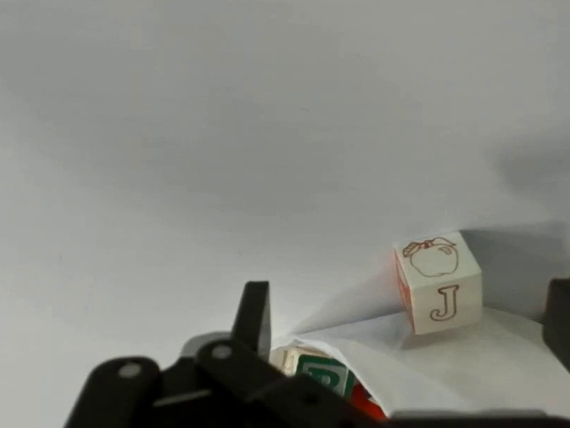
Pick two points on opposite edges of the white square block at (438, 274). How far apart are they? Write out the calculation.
True span: about 4.1 cm
Edge pixels: (430, 236), (451, 328)
Span in pixels = sqrt((451 - 430)^2 + (328 - 236)^2) = 94 px
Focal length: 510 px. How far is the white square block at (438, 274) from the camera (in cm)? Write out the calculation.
Depth = focal length * true span / span in pixels = 510 * 4.1 / 94 = 22.2 cm
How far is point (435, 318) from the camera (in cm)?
22.0
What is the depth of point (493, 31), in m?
0.179
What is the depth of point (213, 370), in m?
0.109
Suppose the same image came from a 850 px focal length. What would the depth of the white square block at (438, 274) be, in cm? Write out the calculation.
Depth = focal length * true span / span in pixels = 850 * 4.1 / 94 = 37.1 cm
